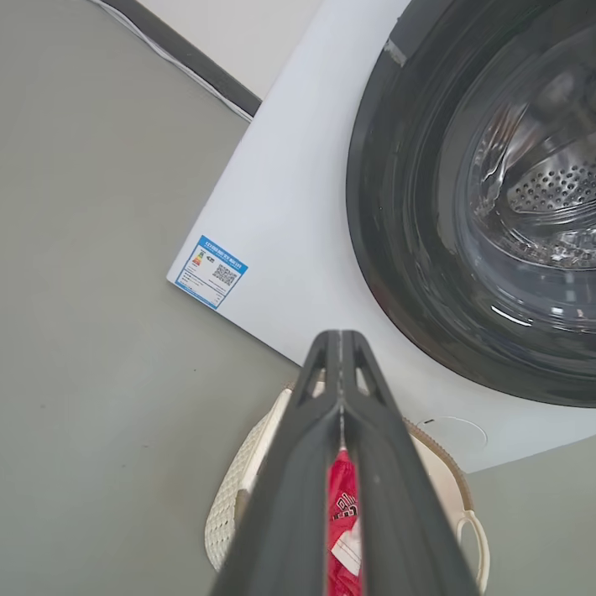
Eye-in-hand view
I'm curious how wide the blue-bordered white label is. [millimeters] Tell me briefly. Best guess: 66 millimetres.
How far from the camera would you say the blue-bordered white label is? [millimeters] Answer in a sentence. The depth is 536 millimetres.
